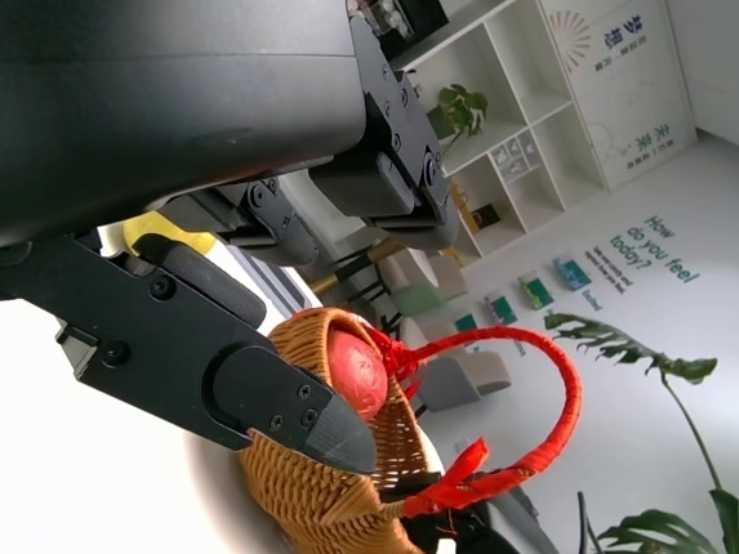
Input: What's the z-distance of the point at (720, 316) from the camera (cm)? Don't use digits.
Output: Two hundred eighty-six centimetres
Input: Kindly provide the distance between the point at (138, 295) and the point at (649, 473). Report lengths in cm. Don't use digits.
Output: Two hundred ninety-eight centimetres
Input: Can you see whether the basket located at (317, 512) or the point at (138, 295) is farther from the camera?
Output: The basket located at (317, 512)
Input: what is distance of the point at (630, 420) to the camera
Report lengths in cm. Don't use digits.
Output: Two hundred seventy-four centimetres
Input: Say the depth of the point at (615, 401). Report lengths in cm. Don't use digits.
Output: Two hundred eighty-four centimetres
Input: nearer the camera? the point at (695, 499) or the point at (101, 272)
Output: The point at (101, 272)
